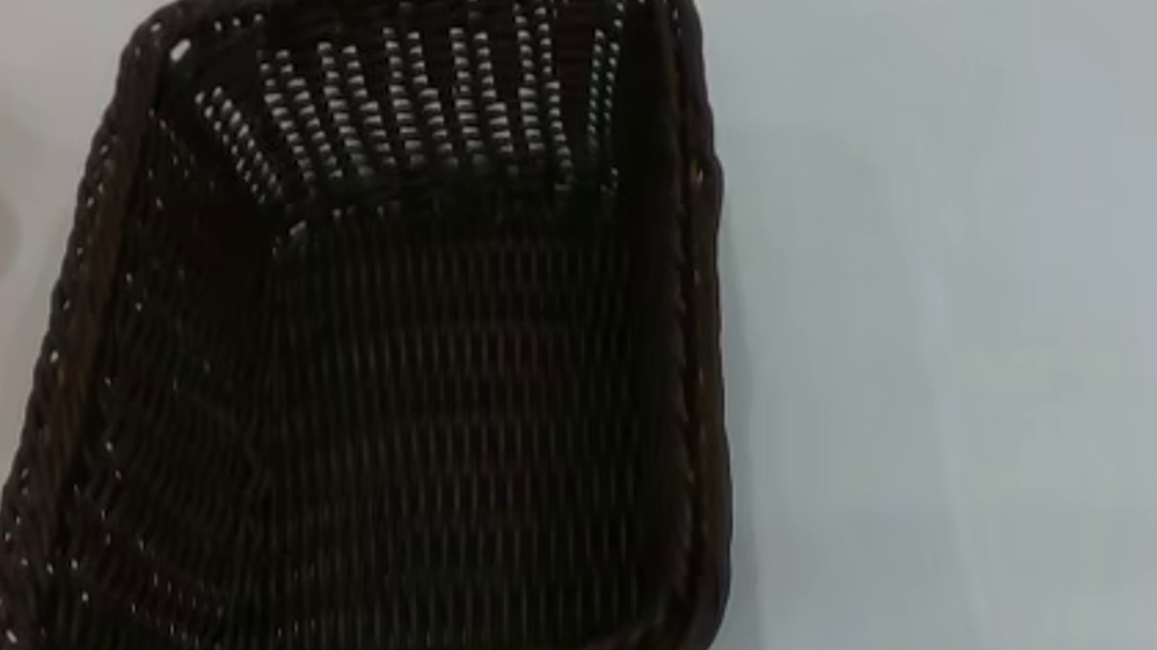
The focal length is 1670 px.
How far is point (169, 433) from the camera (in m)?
0.527
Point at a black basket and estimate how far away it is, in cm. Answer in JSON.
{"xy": [378, 359], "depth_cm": 58.3}
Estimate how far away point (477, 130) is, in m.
0.615
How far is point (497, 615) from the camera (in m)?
0.524
